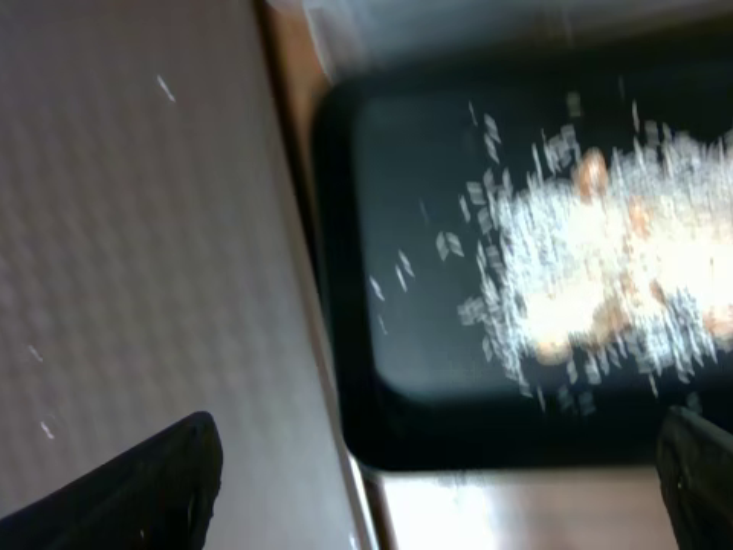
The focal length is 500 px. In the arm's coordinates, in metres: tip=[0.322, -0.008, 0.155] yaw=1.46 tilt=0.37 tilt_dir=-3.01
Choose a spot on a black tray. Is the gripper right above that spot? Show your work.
Black tray: pixel (439, 413)
Going straight down, the gripper lands at: (460, 320)
Gap right in the image ≈ -0.010 m
Gap up in the image ≈ -0.051 m
Image right, in the arm's axes = (cos(yaw), sin(yaw)) = (cos(1.46), sin(1.46)) = (0.111, 0.994)
Image up, in the arm's axes = (-sin(yaw), cos(yaw)) = (-0.994, 0.111)
Move = gap right × image right + gap up × image up = -0.010 × (0.111, 0.994) + (-0.051) × (-0.994, 0.111) = (0.050, -0.016) m
Goal = tip + move = (0.322, -0.008) + (0.050, -0.016) = (0.372, -0.024) m
Length of the move = √(0.050² + (-0.016)²) = 0.052 m
Lined up (within 0.02 m)? 0.052 ≥ 0.02, so no
